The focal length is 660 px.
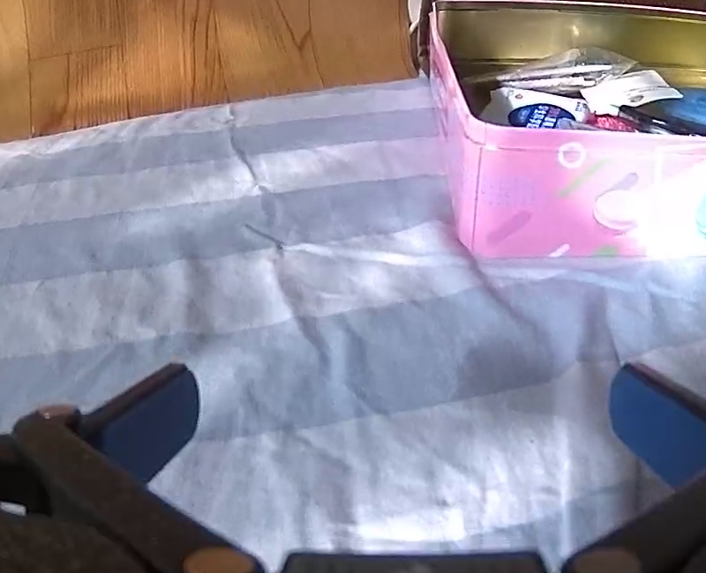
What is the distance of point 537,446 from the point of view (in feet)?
0.780

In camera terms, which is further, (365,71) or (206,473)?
(365,71)

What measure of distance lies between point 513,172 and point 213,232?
167 mm

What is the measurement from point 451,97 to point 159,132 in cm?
25.3

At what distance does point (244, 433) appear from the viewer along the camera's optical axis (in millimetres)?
249

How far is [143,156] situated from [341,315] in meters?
0.238

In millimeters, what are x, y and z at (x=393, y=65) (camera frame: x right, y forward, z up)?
(38, 627, 218)

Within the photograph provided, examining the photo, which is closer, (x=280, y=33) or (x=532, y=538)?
(x=532, y=538)

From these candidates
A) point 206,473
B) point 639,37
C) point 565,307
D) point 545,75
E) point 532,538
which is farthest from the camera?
point 639,37

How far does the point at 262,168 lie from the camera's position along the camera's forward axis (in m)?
0.427

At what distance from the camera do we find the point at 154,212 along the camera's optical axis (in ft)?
1.266

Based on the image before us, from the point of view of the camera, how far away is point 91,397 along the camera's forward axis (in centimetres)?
26.2

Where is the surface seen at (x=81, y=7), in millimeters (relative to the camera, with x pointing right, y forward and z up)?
(-250, 520, 242)

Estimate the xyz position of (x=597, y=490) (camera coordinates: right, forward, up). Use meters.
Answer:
(0.086, 0.218, -0.075)

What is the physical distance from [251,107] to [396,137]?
0.145 metres

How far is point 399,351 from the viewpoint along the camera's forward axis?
28.3 cm

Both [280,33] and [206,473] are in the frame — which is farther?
[280,33]

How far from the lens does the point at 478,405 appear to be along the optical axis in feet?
0.841

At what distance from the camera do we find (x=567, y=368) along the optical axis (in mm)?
267

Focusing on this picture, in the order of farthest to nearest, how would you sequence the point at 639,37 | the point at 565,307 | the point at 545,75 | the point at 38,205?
the point at 639,37 > the point at 545,75 > the point at 38,205 > the point at 565,307

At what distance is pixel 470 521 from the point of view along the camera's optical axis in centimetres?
21.4

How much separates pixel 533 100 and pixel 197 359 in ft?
0.985

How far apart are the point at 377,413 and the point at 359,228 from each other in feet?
0.439
